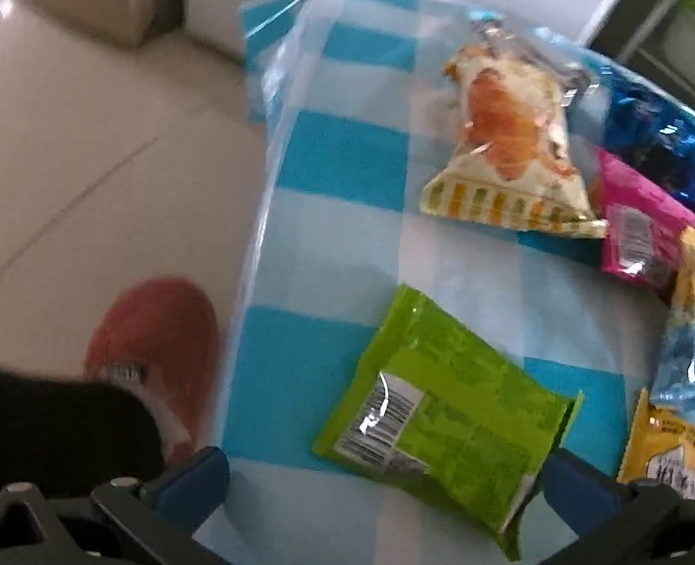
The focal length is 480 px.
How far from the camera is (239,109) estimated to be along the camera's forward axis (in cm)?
62.2

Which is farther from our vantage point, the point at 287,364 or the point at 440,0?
the point at 440,0

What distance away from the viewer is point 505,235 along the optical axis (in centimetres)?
21.4

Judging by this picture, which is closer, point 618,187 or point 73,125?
point 618,187

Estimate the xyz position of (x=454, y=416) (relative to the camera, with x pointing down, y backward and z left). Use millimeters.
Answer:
(44, -153, -35)

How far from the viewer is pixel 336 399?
16.4cm

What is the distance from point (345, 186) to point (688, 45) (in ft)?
2.13

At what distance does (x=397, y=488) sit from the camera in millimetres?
152

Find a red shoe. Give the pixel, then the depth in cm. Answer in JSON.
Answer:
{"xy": [159, 350], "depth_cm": 36.6}

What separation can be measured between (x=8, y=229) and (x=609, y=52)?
827 millimetres

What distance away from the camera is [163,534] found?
74mm

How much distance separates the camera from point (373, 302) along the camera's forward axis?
0.603 feet

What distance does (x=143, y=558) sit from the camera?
7.0 centimetres

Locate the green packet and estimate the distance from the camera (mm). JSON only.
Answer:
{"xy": [444, 415], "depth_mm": 153}

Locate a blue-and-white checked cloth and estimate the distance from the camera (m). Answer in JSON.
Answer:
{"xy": [328, 162], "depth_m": 0.215}

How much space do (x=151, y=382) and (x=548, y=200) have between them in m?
0.30

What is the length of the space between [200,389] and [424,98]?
10.68 inches

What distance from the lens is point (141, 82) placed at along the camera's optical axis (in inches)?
24.37

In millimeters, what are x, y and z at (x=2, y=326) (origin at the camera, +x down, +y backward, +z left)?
(35, -424, 374)

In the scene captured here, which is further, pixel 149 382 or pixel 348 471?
pixel 149 382
